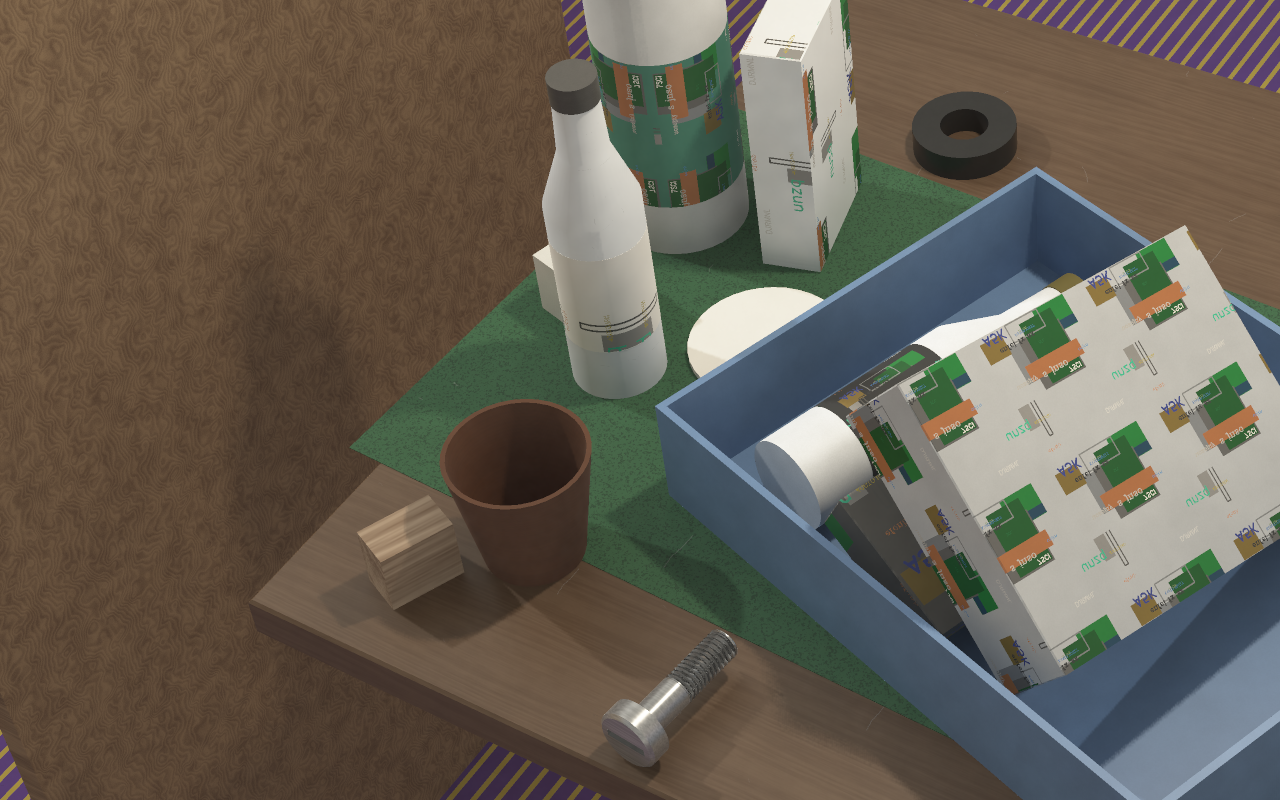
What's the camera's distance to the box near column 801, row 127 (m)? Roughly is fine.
1.7
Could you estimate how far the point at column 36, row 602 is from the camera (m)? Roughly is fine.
2.0
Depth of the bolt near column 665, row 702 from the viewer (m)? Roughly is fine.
1.5
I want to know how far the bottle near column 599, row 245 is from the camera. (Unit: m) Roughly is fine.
1.7
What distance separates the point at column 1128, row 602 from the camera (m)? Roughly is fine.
1.5
